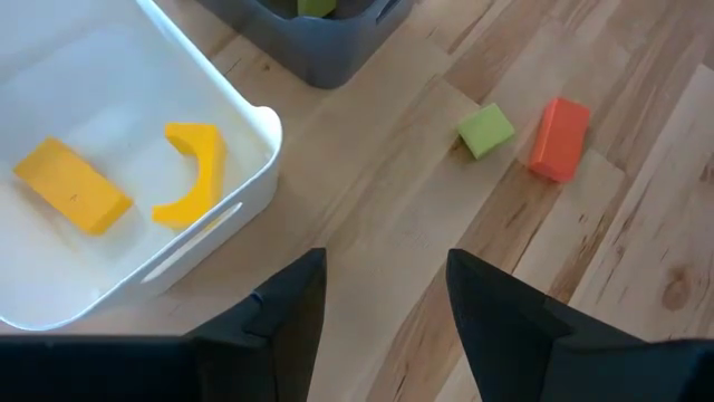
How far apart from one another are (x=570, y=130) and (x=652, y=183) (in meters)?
0.09

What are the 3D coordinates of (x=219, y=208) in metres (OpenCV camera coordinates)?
(-0.063, 0.002, 0.161)

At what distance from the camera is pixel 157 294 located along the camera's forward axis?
0.22m

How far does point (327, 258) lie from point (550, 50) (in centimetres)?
25.8

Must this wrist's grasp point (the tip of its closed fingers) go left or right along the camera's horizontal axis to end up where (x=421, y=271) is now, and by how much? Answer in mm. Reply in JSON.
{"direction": "right", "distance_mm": 32}

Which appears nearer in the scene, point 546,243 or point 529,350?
point 529,350

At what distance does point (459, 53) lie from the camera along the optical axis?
29.6 cm

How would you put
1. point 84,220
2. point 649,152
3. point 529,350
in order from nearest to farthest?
point 529,350
point 84,220
point 649,152

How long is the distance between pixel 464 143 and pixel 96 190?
250 millimetres

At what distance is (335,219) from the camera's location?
0.25m

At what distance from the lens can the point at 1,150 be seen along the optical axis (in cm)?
23.0

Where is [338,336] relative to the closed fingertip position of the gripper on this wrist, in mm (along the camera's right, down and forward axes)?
(-24, 66, 122)

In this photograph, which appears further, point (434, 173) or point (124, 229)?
point (434, 173)

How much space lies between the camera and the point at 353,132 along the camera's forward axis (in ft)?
0.88

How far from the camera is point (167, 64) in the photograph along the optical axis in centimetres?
25.8

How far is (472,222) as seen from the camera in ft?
0.86

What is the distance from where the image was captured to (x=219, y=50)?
10.62 inches

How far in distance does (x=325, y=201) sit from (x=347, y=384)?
0.391 feet

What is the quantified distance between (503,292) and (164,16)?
0.23m

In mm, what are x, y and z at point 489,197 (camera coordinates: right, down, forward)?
(96, -5, 268)

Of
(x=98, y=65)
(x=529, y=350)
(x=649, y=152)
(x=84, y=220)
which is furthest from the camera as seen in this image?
(x=649, y=152)

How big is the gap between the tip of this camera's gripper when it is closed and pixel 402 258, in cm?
14.2

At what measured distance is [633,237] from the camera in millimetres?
273

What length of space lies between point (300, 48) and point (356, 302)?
0.549 ft

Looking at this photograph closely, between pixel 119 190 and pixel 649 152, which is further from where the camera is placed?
pixel 649 152

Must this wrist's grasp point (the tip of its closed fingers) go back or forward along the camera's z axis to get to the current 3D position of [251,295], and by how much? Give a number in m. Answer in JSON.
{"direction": "back", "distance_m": 0.035}

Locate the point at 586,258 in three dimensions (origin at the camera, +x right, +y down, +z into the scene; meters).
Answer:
(0.167, 0.040, 0.265)
